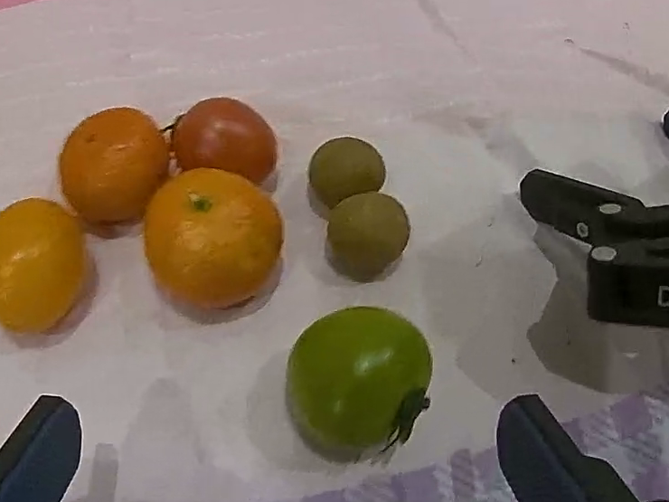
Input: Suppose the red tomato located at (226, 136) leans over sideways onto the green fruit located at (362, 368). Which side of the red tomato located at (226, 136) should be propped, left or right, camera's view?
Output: right
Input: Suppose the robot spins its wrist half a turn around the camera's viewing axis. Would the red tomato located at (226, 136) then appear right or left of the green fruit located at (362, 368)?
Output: right
